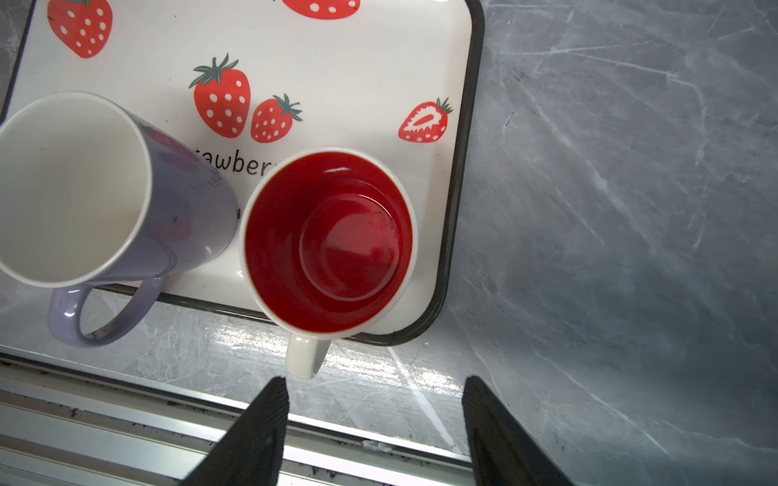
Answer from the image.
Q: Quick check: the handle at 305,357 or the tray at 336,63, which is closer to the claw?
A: handle
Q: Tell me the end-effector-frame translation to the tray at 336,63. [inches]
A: 1.2 to the left; 4.1 up; 7.6 forward
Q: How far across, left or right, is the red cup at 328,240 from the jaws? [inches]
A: 1.4 to the left
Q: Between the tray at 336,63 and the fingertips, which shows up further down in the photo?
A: the fingertips
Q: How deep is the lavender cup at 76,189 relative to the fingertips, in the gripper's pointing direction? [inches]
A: 3.8
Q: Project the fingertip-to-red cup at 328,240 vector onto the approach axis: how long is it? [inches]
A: 4.6
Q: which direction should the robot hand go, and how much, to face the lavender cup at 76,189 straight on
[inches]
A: 7.0 to the left; 1.5 up
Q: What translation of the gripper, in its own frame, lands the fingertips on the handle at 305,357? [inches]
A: 1.5 to the left; 1.1 down; 1.5 forward
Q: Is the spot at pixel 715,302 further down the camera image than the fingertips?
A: no
